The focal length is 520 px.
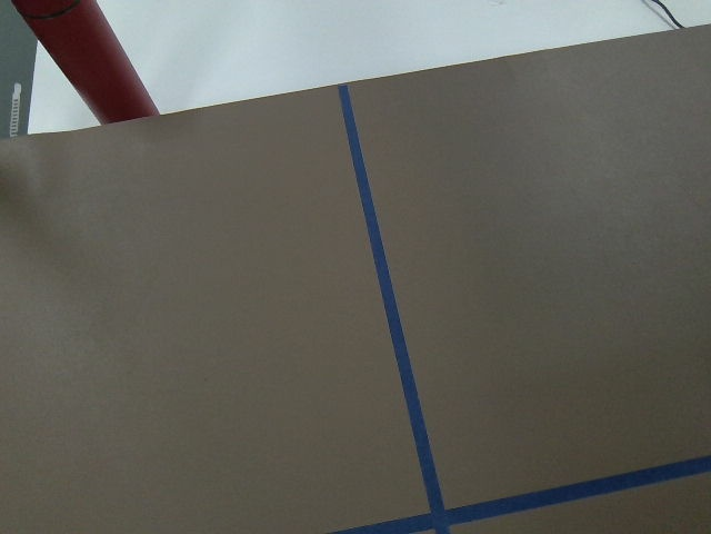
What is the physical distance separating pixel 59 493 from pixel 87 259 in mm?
190

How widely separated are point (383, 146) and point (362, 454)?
27.6 cm

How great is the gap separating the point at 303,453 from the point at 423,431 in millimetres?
89

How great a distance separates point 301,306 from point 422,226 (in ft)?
0.414

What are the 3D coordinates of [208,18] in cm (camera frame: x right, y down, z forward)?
(-20.5, -34.8, 71.4)

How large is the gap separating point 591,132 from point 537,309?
7.53 inches

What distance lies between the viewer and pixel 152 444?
38.6cm

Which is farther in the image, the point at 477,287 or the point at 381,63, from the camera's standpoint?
the point at 381,63

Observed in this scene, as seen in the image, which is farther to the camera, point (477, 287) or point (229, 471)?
point (477, 287)

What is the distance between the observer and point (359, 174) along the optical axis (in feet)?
1.567

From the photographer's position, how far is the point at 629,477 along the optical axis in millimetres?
361

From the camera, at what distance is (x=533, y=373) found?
394 millimetres

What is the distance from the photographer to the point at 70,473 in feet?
1.246

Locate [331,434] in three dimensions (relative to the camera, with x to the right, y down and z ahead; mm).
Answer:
(-18, 122, 383)

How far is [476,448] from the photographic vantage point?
373 mm

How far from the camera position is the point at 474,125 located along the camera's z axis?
495mm

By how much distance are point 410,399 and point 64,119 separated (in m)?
0.553

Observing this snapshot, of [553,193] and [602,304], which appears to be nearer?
[602,304]

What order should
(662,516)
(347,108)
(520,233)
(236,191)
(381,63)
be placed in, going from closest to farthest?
(662,516)
(520,233)
(236,191)
(347,108)
(381,63)

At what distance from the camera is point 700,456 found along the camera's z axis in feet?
1.194

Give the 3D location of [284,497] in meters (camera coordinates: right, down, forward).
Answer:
(-0.050, 0.161, 0.366)

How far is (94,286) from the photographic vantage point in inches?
17.41

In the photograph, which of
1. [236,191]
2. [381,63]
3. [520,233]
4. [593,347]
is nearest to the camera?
[593,347]
